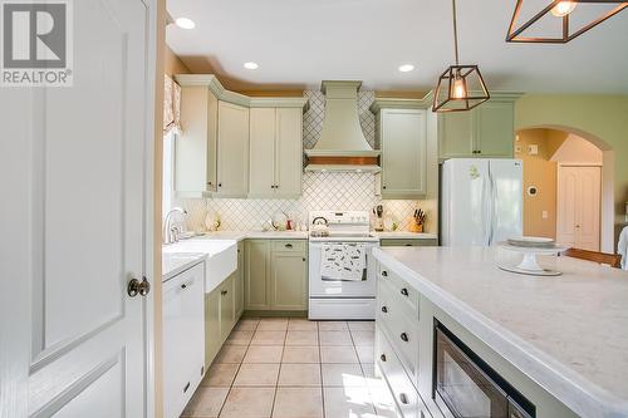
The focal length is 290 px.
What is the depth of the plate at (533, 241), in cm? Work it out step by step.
Edges: (506, 240), (555, 243)
Real size: about 22.7 cm
Size in the image = sqrt((555 - 506)^2 + (243 - 240)^2) = 49 px
Depth = focal length * real size / size in the image = 290 * 22.7 / 49 = 134.3 cm
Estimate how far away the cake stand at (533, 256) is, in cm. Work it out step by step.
Edges: (500, 245), (565, 250)
Real size: about 30.4 cm
Size in the image = sqrt((565 - 500)^2 + (250 - 245)^2) = 65 px
Depth = focal length * real size / size in the image = 290 * 30.4 / 65 = 135.6 cm
